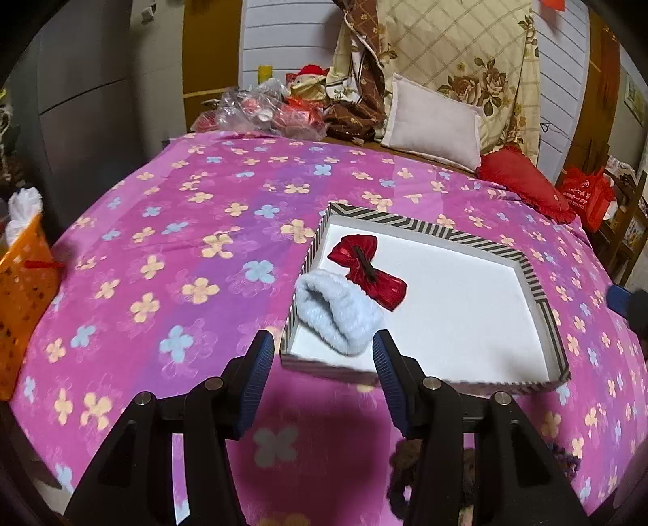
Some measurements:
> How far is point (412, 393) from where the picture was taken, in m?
Roughly 0.073 m.
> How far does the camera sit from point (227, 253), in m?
Roughly 0.301 m.
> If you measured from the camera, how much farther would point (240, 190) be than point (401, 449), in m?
Roughly 0.261 m.
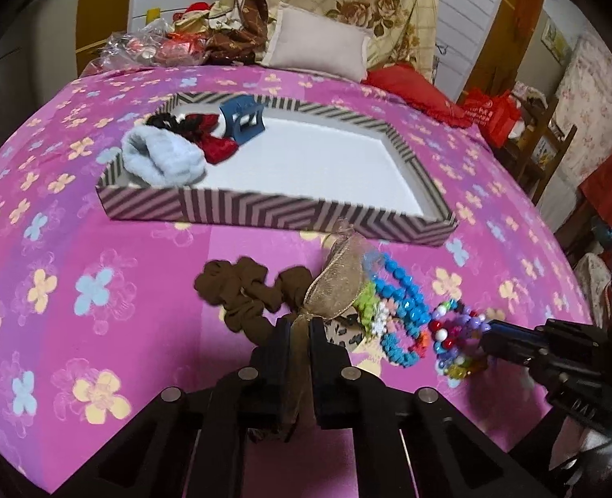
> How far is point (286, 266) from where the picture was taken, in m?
Roughly 0.185 m.
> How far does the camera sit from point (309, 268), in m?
Roughly 0.189 m.
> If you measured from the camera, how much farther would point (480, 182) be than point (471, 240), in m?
Roughly 0.150 m.
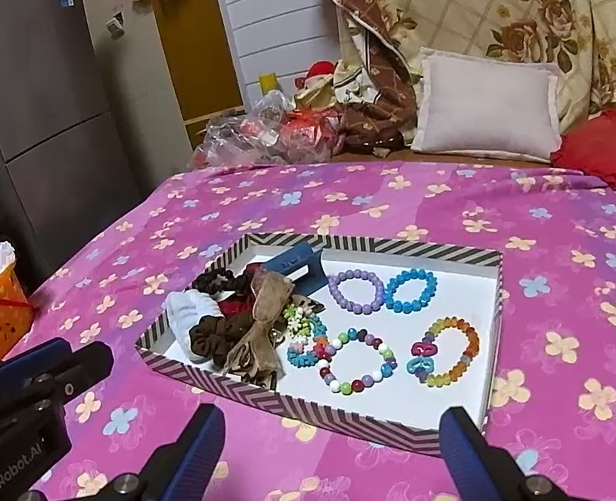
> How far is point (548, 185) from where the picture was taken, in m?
Roughly 0.522 m.
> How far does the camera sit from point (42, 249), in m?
Roughly 1.104 m.
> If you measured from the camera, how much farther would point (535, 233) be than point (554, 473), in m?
Roughly 0.262 m.
